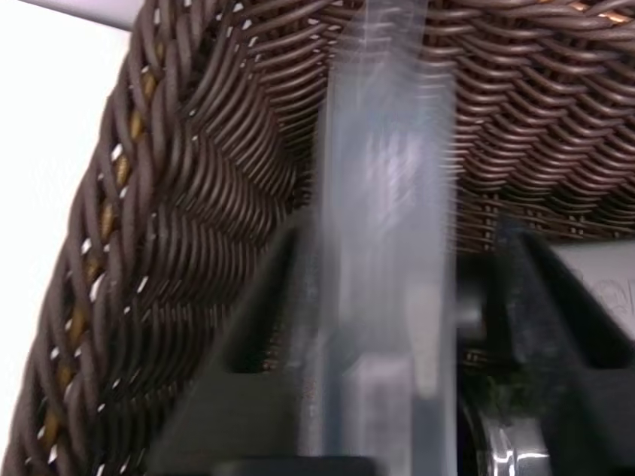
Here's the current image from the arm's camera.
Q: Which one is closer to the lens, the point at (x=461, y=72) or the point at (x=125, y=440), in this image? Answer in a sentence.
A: Of the point at (x=461, y=72) and the point at (x=125, y=440), the camera is closer to the point at (x=125, y=440).
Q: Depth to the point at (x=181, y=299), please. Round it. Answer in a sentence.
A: Measured from the camera, the point at (x=181, y=299) is 15cm away.
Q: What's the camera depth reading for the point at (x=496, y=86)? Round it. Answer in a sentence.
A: The range from the camera to the point at (x=496, y=86) is 15cm.
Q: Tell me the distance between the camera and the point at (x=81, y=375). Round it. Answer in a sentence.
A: Seen from the camera, the point at (x=81, y=375) lies at a depth of 12cm.
